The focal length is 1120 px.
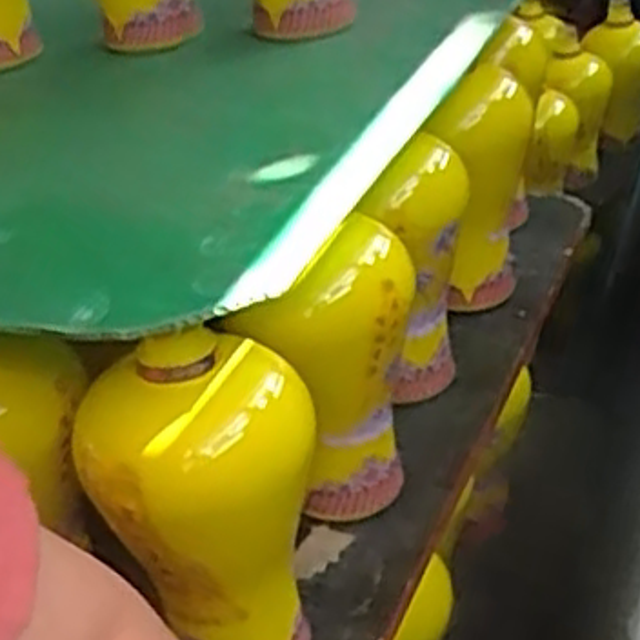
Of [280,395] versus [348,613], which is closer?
[280,395]

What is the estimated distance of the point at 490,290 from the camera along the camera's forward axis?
0.80 meters

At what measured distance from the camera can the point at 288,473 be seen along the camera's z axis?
1.601 feet

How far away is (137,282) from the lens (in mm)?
465

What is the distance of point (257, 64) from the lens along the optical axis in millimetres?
700

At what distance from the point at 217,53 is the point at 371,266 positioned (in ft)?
0.71

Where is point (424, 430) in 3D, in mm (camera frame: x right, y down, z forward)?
(66, 69, 707)

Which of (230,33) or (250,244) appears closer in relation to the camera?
(250,244)

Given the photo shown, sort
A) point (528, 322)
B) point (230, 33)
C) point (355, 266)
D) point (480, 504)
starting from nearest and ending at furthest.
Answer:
point (355, 266), point (230, 33), point (528, 322), point (480, 504)

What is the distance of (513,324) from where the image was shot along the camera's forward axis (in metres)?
0.81

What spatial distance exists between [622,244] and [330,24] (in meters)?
0.90

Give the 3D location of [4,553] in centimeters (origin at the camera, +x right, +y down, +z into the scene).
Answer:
(-8.4, 6.2, 29.5)

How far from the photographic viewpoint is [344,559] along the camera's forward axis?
2.079 feet

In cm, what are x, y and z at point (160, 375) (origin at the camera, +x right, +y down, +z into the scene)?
(-6.7, 2.3, 47.1)

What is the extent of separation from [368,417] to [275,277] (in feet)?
0.60

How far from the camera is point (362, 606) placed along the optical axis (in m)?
0.59

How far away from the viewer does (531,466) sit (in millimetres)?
1018

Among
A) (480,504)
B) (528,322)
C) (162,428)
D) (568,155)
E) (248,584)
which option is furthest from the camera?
(568,155)

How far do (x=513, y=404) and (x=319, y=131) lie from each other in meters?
0.37

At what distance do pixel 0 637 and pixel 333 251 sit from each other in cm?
32.6

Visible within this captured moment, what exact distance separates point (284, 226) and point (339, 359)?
124mm

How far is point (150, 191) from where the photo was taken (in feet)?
1.82
